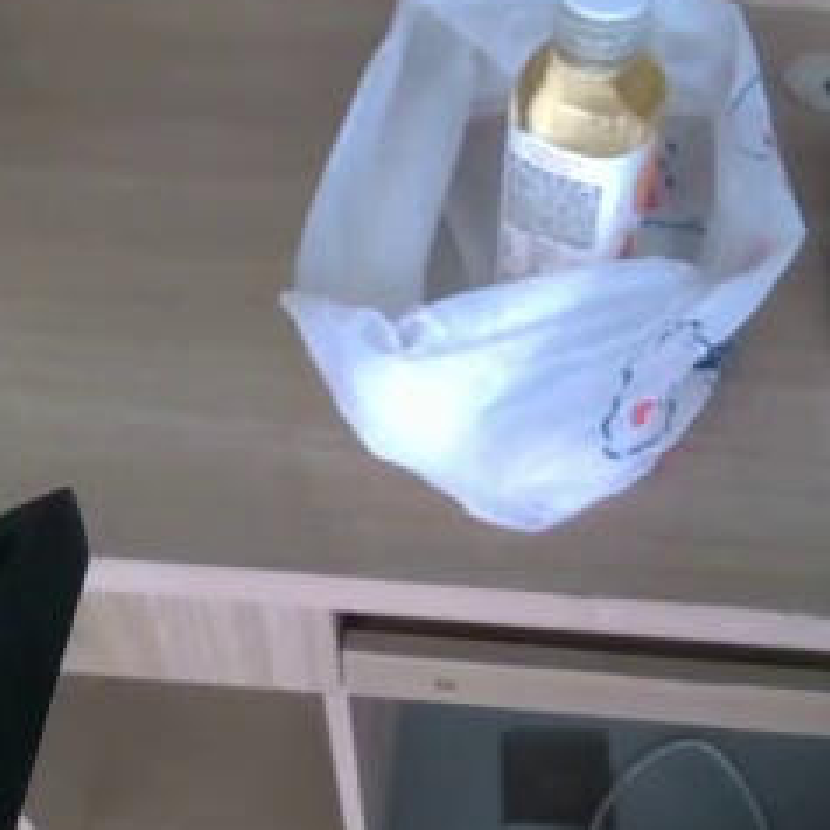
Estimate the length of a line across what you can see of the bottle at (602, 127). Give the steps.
Actual size ≈ 6.3 cm
Opposite edges: (510, 121), (657, 132)
Apparent size = √((657 − 510)² + (132 − 121)²) = 147 px
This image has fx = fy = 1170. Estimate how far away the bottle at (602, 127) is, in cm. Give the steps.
Depth = focal length × actual size ÷ apparent size = 1170 × 6.3 ÷ 147 = 50.1 cm
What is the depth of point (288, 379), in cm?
58.7
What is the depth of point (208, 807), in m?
1.104
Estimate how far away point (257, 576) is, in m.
0.524
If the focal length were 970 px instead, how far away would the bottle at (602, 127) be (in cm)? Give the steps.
Depth = focal length × actual size ÷ apparent size = 970 × 6.3 ÷ 147 = 41.6 cm
